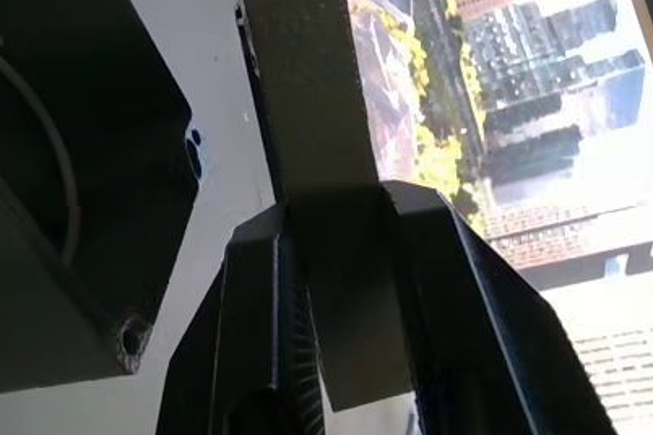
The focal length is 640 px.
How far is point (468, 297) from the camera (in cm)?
6.7
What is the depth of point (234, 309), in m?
0.074
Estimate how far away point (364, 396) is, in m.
0.100
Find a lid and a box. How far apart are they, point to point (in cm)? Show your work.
Lid: at (298, 98), depth ~ 9.4 cm
Box: at (18, 148), depth ~ 14.8 cm
Offset across the image ~ 6.1 cm
Depth offset = 14.8 - 9.4 = 5.4 cm
Distance = sqrt(offset across the image**2 + depth offset**2) = sqrt(6.1**2 + 5.4**2) = 8.1 cm
